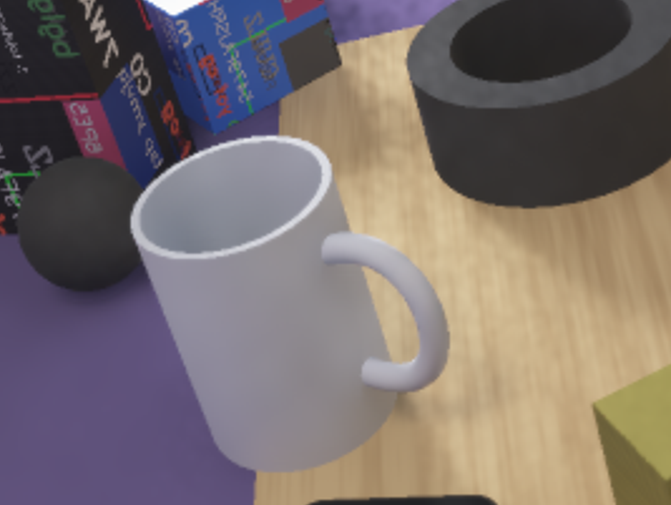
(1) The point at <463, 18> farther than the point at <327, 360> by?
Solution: 152 mm
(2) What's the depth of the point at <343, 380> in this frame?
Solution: 563 mm
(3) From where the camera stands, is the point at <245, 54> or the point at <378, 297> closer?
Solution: The point at <378, 297>
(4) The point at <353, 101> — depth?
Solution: 773 mm
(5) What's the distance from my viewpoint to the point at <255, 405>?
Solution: 561 mm
